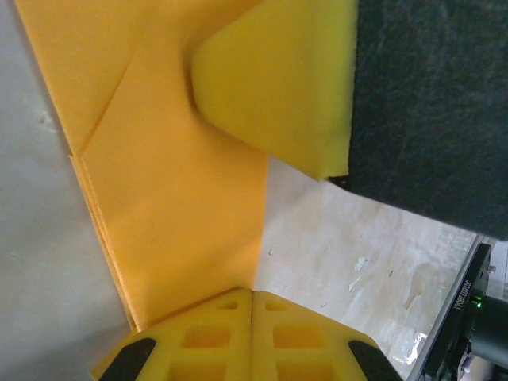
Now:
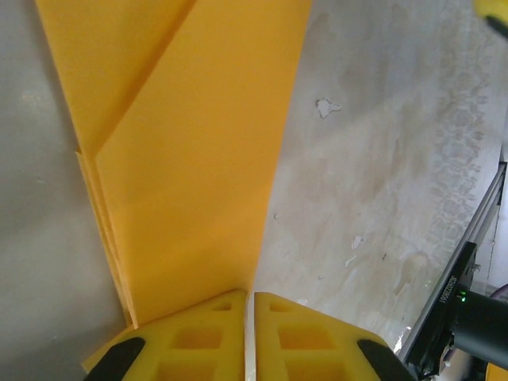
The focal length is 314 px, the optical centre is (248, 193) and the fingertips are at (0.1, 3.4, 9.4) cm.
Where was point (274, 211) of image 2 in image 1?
[268, 248]
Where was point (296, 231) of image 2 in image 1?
[294, 263]
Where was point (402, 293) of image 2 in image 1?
[412, 306]
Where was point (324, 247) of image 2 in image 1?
[325, 274]
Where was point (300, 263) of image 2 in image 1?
[300, 294]
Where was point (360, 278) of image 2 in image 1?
[366, 298]
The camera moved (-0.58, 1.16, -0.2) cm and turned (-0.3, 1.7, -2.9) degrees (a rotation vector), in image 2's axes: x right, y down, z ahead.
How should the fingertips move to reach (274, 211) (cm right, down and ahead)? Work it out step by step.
In image 1: (268, 248)
Lens distortion: small
Corrected for the turn = (268, 248) rotated by (0.3, -1.7, 2.9) degrees = (256, 247)
Disparity in y = 247 - 211 = 36 px
Pixels from centre = 247 - 193 = 54 px
Depth = (focal length * move down - pixels from centre * move ahead) / disparity = (314 * 1.16 - 54 * (-0.2)) / 36 = (364.24 - (-10.8)) / 36 = 375.04 / 36 = 10.4 cm
Right of the camera = (x - centre x) * depth / focal length = (274 - 248) * 10.4 / 314 = 0.9 cm
Down from the camera = (y - centre y) * depth / focal length = (211 - 193) * 10.4 / 314 = 0.6 cm
Offset = (right, down, depth) - fingertips = (0.9, 0.6, 10.4) - (0.1, 3.4, 9.4) = (0.8, -2.8, 1.0) cm
Between the fingers? no
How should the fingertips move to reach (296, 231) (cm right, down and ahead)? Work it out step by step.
In image 1: (294, 263)
Lens distortion: small
Corrected for the turn = (294, 263) rotated by (0.3, -1.7, 2.9) degrees = (281, 263)
Disparity in y = 263 - 231 = 32 px
Pixels from centre = 263 - 193 = 70 px
Depth = (focal length * move down - pixels from centre * move ahead) / disparity = (314 * 1.16 - 70 * (-0.2)) / 32 = (364.24 - (-14)) / 32 = 378.24 / 32 = 11.8 cm
Right of the camera = (x - centre x) * depth / focal length = (296 - 248) * 11.8 / 314 = 1.8 cm
Down from the camera = (y - centre y) * depth / focal length = (231 - 193) * 11.8 / 314 = 1.4 cm
Offset = (right, down, depth) - fingertips = (1.8, 1.4, 11.8) - (0.1, 3.4, 9.4) = (1.7, -2.0, 2.4) cm
Between the fingers? no
